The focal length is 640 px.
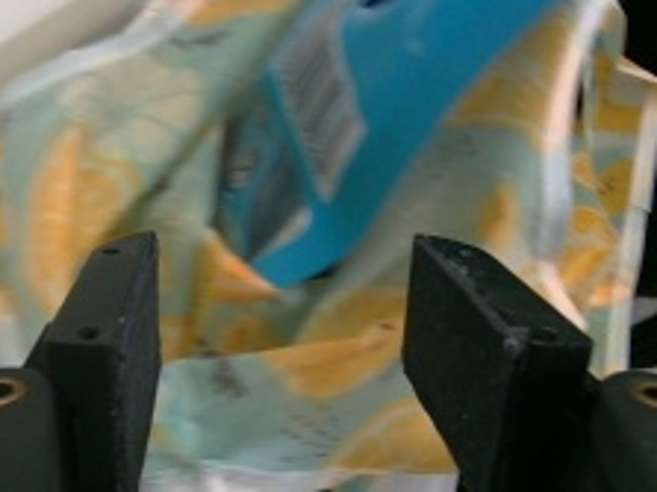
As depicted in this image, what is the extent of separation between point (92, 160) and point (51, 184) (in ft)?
0.041

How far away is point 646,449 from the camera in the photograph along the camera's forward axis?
68mm

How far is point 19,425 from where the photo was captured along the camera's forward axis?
62 millimetres

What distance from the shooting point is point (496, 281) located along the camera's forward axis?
9.5 centimetres

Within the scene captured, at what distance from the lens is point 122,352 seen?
0.076 metres

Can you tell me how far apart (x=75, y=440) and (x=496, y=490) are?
0.053 m

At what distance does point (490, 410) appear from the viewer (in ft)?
0.276

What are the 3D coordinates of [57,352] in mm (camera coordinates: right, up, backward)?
(-32, -13, -71)

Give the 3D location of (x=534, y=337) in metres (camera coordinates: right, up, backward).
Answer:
(0.024, -0.011, -0.081)

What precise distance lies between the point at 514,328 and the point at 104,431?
0.051 meters

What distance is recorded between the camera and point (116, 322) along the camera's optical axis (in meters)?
0.077

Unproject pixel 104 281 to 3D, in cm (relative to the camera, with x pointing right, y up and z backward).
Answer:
(-3.2, -0.5, -8.9)

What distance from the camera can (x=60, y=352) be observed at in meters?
0.071

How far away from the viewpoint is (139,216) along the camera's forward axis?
165 mm

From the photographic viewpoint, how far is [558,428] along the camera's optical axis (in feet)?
0.272
